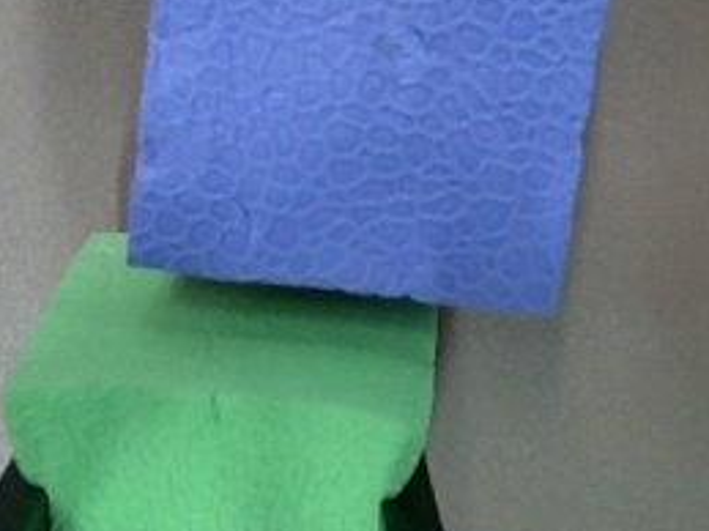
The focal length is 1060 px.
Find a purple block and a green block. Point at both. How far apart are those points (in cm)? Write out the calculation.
Purple block: at (373, 56), depth ≈ 13.7 cm
Green block: at (220, 439), depth ≈ 13.4 cm
Offset in the image plane ≈ 5.2 cm
Depth offset = 13.7 − 13.4 = 0.3 cm
Straight-line distance = √(offset in the image plane² + depth offset²) = √(5.2² + 0.3²) = 5.2 cm
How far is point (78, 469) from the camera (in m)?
0.135
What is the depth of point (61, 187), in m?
0.197
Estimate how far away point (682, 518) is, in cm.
21.5
